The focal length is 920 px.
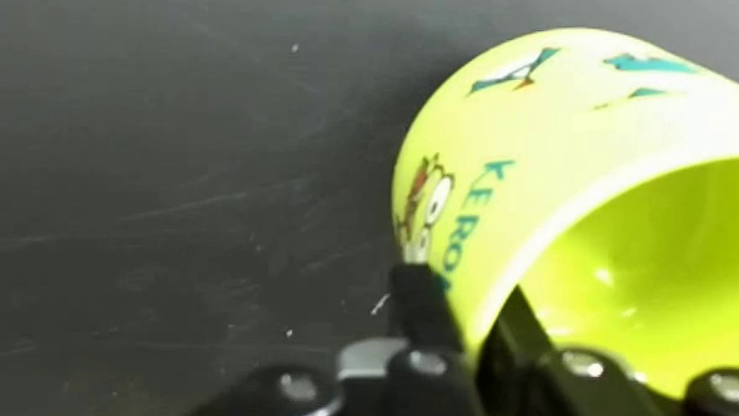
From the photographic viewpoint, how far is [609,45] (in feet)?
0.72

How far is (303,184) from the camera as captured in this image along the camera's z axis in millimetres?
273

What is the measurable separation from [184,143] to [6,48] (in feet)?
0.18

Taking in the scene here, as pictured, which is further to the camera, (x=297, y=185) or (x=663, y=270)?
(x=297, y=185)

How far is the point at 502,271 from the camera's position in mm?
149

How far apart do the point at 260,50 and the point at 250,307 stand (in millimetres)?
80

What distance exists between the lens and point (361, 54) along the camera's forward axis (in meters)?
0.26

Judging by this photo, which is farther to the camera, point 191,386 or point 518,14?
point 191,386

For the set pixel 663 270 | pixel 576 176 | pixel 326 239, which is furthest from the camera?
pixel 326 239

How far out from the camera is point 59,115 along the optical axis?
0.26m

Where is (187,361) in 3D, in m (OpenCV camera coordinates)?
(-0.058, 0.049, 0.289)

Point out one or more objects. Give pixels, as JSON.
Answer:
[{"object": "yellow mug", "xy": [664, 184]}]

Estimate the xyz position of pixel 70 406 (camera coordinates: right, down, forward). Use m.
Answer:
(-0.098, 0.065, 0.291)

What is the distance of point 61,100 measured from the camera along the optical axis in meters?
0.26

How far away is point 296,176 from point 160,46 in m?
0.06

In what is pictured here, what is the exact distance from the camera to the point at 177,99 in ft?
0.86

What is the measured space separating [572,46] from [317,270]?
4.20 inches

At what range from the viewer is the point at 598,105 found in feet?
0.57
